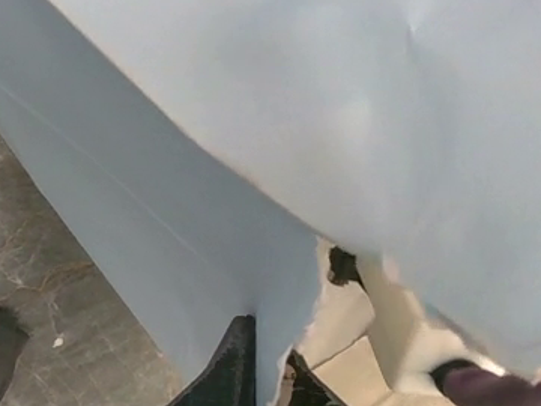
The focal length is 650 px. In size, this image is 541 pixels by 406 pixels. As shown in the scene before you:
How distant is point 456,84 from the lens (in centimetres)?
9.9

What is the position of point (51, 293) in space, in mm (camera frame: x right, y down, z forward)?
(-99, 41, 291)

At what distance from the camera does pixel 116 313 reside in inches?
11.90

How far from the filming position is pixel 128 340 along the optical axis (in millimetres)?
305

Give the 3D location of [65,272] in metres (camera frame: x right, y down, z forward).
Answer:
(-0.094, 0.032, 0.294)

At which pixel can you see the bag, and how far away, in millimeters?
(460, 66), 99 millimeters

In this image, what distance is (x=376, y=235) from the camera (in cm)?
10.6

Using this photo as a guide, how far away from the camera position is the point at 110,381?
0.30m

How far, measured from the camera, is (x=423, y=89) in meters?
0.10

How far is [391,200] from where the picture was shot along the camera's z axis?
104 mm

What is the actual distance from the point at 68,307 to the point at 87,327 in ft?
0.04

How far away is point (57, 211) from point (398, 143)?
0.647 ft

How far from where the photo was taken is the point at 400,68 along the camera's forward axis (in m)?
0.10
